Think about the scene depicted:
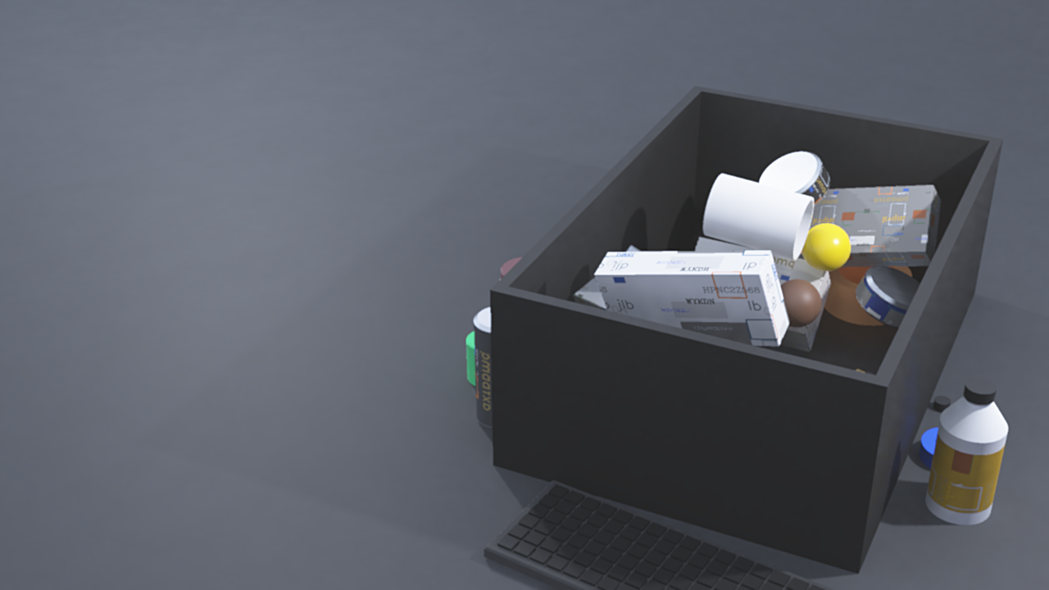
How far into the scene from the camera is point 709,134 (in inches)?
73.97

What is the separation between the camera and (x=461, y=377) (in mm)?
1664

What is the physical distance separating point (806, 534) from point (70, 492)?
30.04 inches

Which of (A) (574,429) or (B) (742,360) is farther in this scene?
(A) (574,429)

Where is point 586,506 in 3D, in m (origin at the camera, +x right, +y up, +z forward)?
(0.063, -0.216, 1.429)

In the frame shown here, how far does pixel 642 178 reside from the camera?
1.71 m

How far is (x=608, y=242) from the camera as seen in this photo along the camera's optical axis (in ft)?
5.42

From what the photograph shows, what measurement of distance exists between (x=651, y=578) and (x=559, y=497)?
150 mm

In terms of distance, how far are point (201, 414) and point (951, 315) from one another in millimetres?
870

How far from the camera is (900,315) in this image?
5.427 ft

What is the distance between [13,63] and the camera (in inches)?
100.65

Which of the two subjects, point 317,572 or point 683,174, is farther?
point 683,174

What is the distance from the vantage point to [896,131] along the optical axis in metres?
1.76

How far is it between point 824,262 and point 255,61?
4.288 feet

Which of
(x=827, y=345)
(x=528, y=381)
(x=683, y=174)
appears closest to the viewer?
(x=528, y=381)

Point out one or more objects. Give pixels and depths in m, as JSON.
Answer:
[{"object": "cap", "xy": [941, 403], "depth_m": 1.594}]

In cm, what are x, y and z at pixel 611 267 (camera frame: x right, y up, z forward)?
(9.0, 2.8, 143.9)

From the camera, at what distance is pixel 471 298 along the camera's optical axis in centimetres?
182.3
